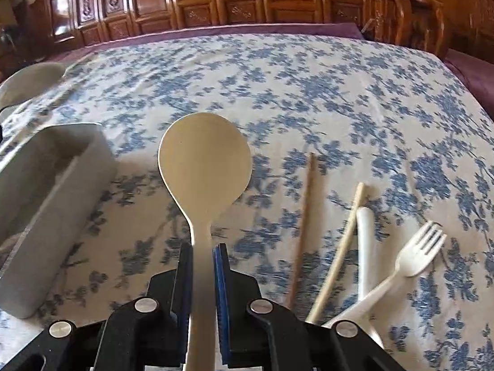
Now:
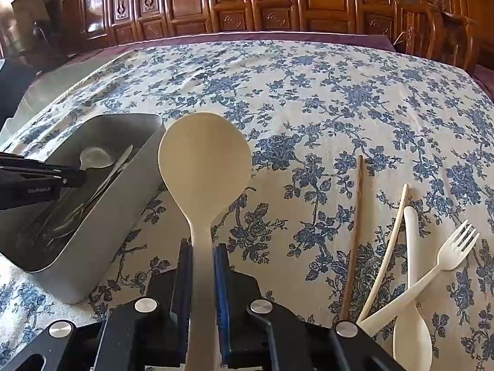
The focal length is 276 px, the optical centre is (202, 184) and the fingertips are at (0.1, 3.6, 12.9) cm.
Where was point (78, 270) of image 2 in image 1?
[25, 285]
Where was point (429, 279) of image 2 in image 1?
[387, 287]
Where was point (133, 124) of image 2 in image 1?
[75, 134]
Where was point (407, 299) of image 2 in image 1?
[360, 310]
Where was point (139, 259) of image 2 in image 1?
[81, 273]
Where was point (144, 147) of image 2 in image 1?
[82, 158]
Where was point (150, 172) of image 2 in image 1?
[92, 183]
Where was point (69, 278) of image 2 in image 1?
[18, 294]
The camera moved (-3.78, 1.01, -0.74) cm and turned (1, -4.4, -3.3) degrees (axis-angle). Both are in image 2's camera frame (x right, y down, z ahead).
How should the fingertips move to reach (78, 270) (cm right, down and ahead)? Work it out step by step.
Same point in image 1: (25, 285)
Lens distortion: too large to triangulate
Estimated depth ≈ 18.6 cm
Right of the camera ≈ -9.4 cm
Down from the camera ≈ 6.5 cm
Offset = (right, down, depth) - fingertips = (-9.4, 6.5, 18.6) - (0.1, 3.6, 12.9) = (-9.5, 2.9, 5.7) cm
Between the fingers? no
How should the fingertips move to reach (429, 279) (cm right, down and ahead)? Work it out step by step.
Same point in image 1: (387, 287)
Lens distortion: too large to triangulate
Estimated depth ≈ 14.6 cm
Right of the camera ≈ 17.1 cm
Down from the camera ≈ 7.1 cm
Offset = (right, down, depth) - fingertips = (17.1, 7.1, 14.6) - (0.1, 3.6, 12.9) = (17.0, 3.5, 1.7) cm
Between the fingers? no
